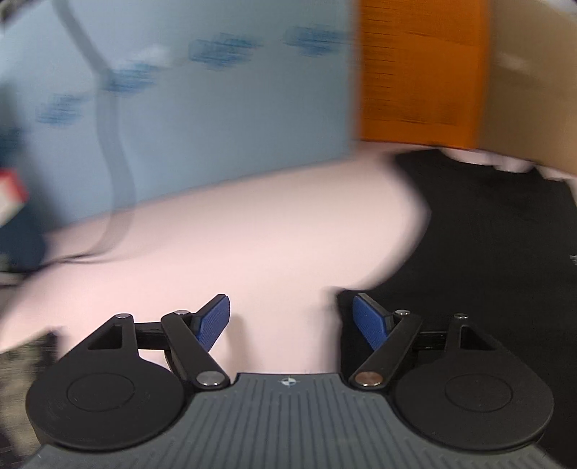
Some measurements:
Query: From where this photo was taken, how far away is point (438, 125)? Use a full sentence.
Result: Point (438, 125) appears at a camera distance of 32.6 cm.
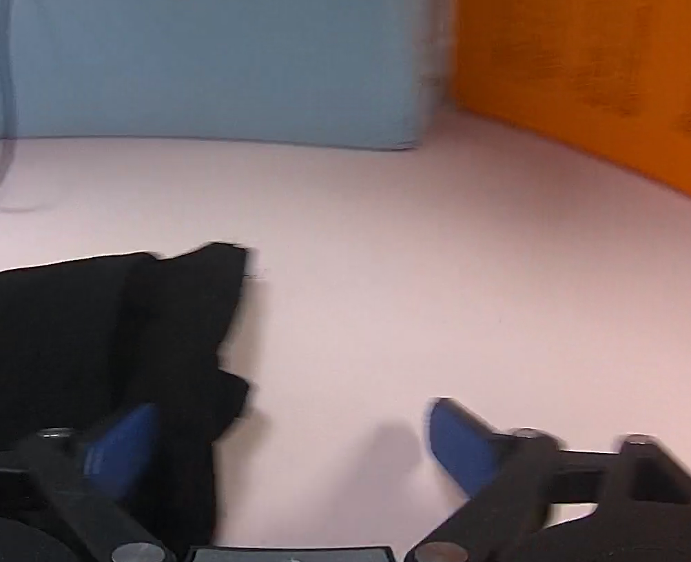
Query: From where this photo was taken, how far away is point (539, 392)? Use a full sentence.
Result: Point (539, 392) appears at a camera distance of 19.7 cm.
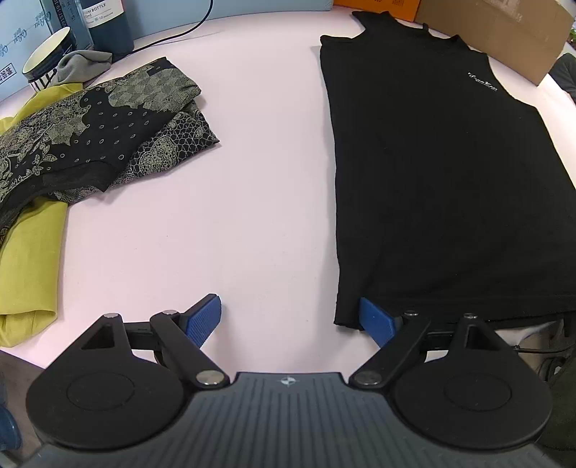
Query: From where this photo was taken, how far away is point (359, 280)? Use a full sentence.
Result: Point (359, 280) appears at a camera distance of 18.0 cm.
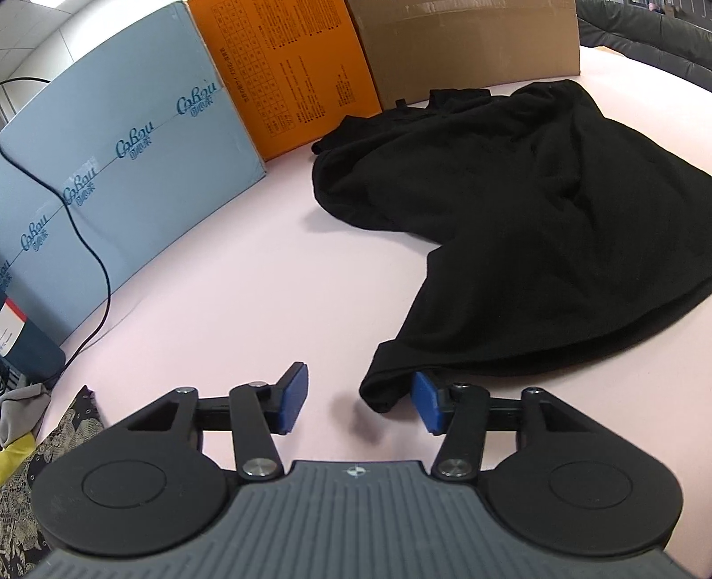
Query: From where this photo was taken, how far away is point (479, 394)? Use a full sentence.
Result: Point (479, 394) appears at a camera distance of 9.9 cm.
